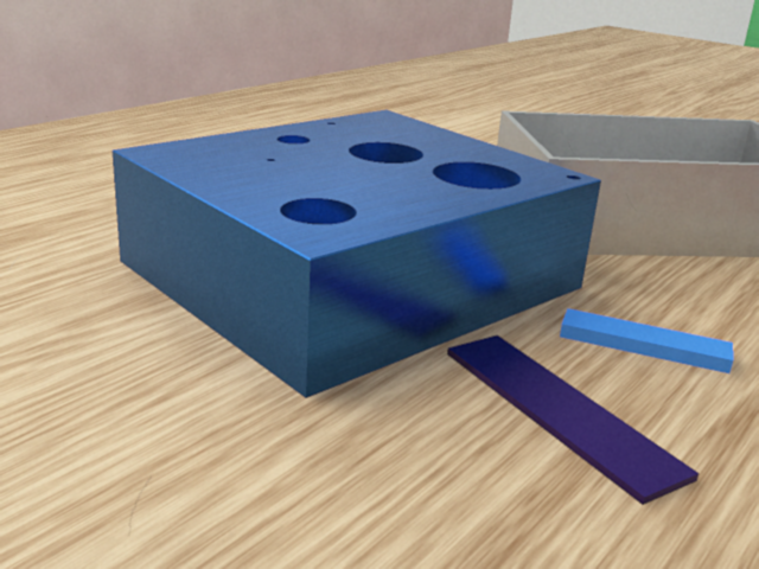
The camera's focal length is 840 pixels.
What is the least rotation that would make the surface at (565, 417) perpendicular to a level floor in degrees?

90

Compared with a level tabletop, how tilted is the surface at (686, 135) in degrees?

90

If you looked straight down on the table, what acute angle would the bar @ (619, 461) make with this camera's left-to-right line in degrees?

58

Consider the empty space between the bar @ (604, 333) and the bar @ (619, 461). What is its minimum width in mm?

28

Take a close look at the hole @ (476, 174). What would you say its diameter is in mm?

41

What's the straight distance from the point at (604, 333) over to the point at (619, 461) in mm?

87

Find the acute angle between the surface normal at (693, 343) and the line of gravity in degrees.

0

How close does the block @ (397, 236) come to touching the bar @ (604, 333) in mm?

17

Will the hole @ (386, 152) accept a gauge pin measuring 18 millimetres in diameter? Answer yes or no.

Yes.

